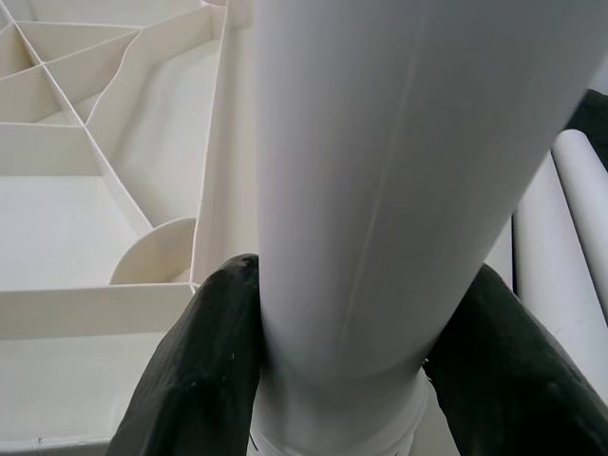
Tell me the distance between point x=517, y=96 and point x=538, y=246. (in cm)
roughly 13.9 cm
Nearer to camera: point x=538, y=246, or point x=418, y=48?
point x=418, y=48
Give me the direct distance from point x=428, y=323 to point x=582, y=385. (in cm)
roughly 2.4 cm
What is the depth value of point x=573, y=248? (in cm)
roughly 16.2 cm
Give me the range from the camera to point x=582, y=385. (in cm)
roughly 5.7 cm
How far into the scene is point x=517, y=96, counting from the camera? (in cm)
roughly 4.3 cm
